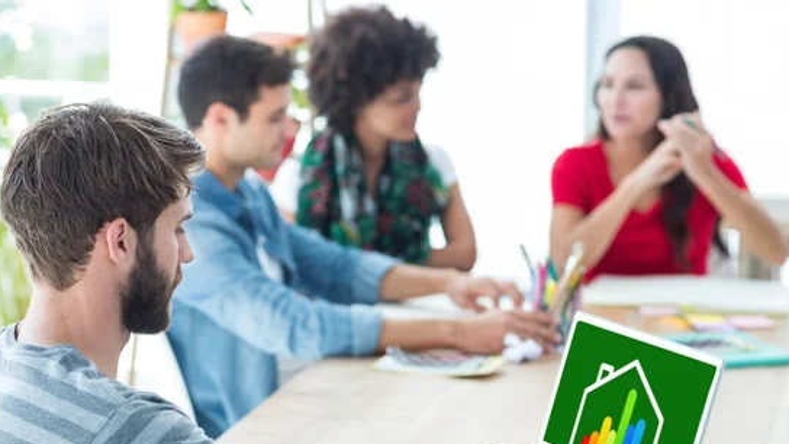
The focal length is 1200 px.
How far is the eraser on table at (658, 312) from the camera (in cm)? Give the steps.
Endpoints: (637, 311), (679, 311)
Real size ~ 8.9 cm
Size in pixels = 679 - 637 = 42 px
Depth = focal length * real size / size in pixels = 1200 * 8.9 / 42 = 254.3 cm
